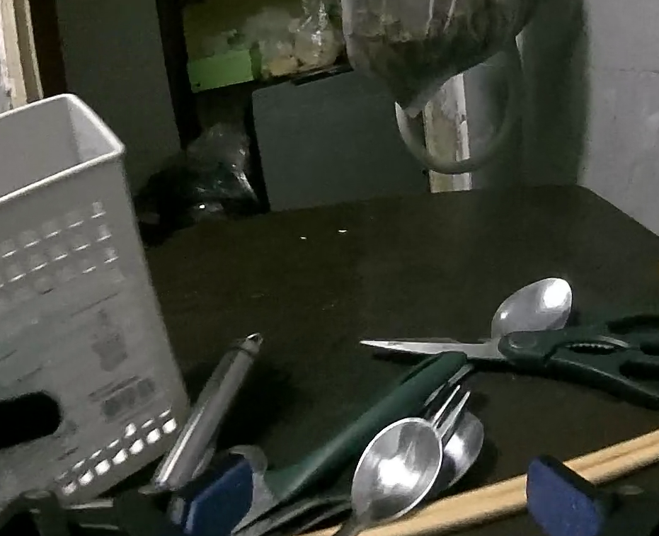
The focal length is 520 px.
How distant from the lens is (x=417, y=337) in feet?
0.98

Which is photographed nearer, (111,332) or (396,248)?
(111,332)

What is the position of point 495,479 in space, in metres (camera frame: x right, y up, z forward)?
(0.064, -0.082, 0.186)

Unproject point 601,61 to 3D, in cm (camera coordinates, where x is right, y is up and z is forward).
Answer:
(26.8, 22.1, 45.5)

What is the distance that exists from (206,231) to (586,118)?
1.464 ft

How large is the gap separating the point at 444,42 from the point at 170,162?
5.014 feet

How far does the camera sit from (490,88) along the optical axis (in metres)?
0.72

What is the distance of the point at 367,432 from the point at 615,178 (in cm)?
41.8

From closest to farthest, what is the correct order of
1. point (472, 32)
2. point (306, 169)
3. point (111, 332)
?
1. point (111, 332)
2. point (472, 32)
3. point (306, 169)

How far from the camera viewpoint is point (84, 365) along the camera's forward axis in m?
0.20

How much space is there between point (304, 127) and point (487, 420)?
1.04 m

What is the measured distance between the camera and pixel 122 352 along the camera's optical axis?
0.681 feet

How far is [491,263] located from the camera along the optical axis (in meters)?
0.38

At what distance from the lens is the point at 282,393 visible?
0.889 feet

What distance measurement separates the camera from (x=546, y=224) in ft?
1.45

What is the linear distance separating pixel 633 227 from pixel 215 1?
6.311 ft

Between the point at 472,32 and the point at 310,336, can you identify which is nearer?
the point at 310,336

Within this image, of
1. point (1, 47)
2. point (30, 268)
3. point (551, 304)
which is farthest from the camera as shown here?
point (1, 47)

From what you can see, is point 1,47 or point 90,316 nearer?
point 90,316

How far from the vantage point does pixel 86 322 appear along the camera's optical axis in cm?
19.5

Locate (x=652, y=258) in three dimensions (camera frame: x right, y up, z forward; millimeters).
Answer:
(244, 14, 347)

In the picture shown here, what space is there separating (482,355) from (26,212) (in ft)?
0.72

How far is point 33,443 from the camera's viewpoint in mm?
177
